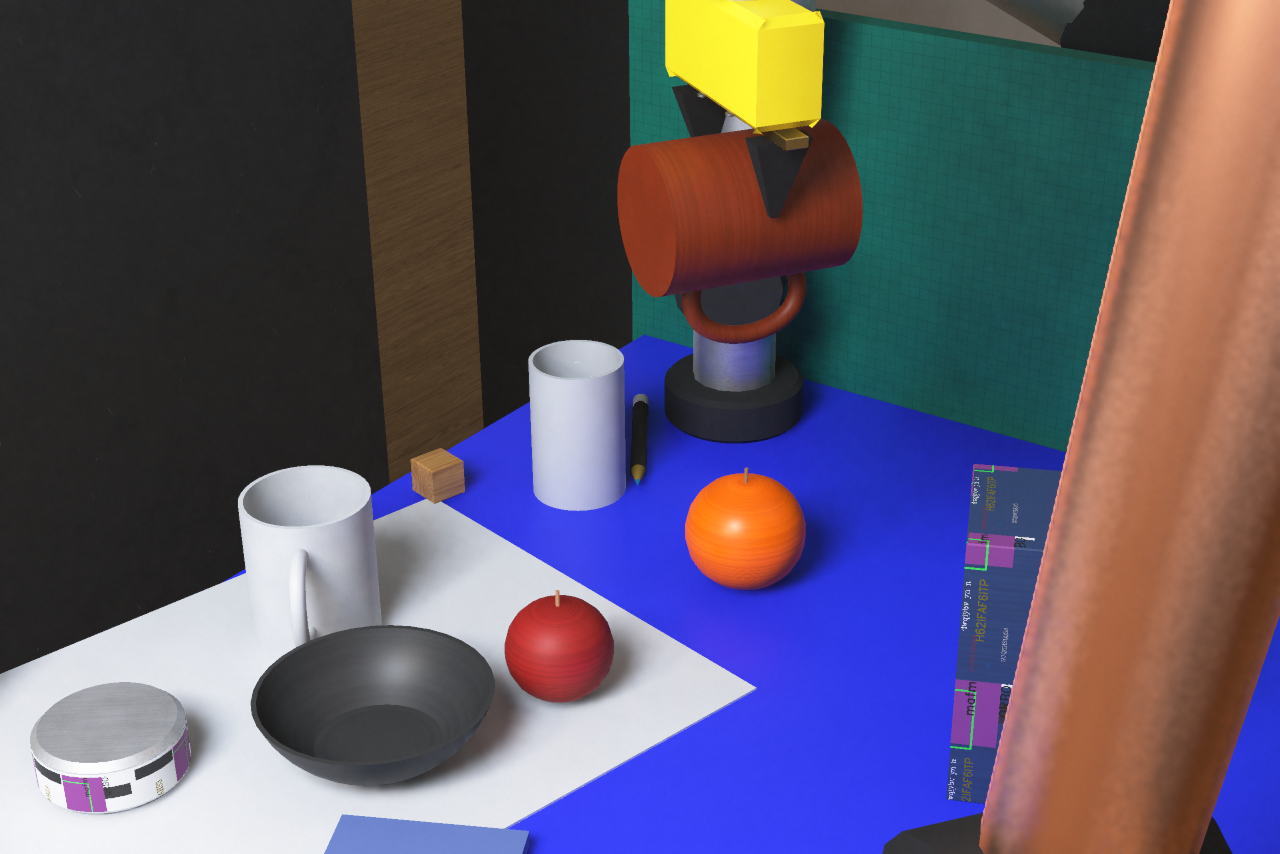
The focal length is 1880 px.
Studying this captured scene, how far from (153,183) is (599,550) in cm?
54.2

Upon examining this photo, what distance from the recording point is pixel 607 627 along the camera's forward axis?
111.8cm

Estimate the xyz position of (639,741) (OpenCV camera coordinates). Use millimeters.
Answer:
(0, 183, 1092)

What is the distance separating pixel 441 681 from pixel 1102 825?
54.0 centimetres

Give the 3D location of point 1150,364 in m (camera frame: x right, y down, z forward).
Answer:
(0.150, -0.018, 0.554)

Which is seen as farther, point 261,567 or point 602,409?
point 602,409

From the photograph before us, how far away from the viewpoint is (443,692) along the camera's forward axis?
1112mm

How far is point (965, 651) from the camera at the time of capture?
0.997 m

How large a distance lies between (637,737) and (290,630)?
22.8 cm

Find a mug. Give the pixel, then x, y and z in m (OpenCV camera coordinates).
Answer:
(308, 561), at (-0.200, 0.081, 1.132)

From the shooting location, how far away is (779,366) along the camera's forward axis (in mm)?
1469

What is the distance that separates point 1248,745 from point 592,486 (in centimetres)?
47.8

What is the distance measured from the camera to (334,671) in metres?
1.120

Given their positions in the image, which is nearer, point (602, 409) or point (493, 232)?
point (602, 409)

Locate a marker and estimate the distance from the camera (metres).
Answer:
[639,437], 1.413 metres

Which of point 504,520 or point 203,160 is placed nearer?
point 504,520

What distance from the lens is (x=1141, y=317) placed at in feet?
1.806

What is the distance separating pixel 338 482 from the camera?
46.93 inches

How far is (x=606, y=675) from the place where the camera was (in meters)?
1.119
